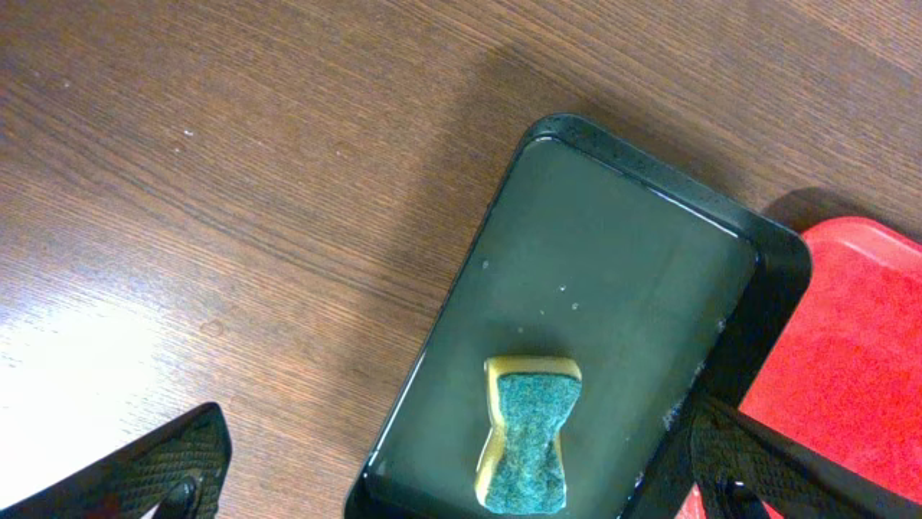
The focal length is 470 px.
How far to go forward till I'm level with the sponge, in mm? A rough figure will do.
143 millimetres
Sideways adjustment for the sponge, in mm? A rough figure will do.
42 millimetres right
